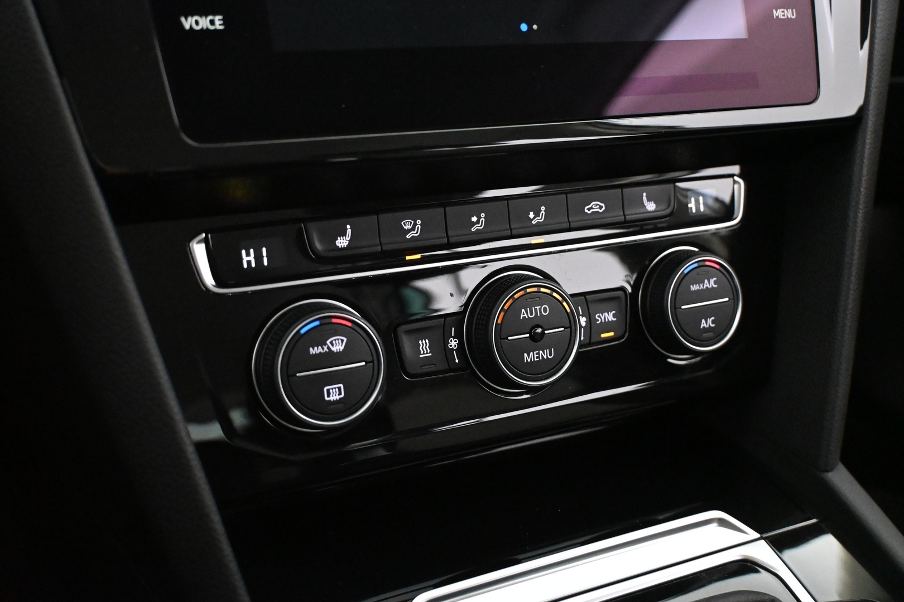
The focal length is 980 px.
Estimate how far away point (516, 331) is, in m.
0.34
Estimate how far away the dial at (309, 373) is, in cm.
31.3
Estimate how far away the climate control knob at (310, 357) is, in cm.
31.3
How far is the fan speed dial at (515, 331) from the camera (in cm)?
34.6
